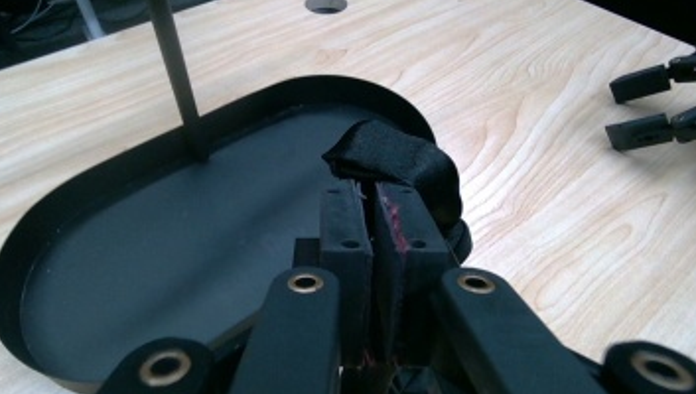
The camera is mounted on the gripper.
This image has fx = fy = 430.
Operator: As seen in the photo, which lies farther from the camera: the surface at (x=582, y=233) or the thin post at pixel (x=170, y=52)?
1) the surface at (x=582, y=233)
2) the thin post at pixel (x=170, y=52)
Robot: 1) the surface at (x=582, y=233)
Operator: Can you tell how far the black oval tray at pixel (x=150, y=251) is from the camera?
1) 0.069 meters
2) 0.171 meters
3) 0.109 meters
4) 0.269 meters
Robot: 4) 0.269 meters
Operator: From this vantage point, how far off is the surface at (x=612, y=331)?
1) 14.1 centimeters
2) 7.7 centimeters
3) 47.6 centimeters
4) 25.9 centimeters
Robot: 4) 25.9 centimeters
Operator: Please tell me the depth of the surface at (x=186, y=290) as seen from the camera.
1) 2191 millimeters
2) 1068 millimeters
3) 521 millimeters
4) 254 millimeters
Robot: 4) 254 millimeters
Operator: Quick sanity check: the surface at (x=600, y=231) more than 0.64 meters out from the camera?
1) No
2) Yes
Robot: 1) No
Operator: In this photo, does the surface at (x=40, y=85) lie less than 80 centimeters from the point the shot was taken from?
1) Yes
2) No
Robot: 1) Yes
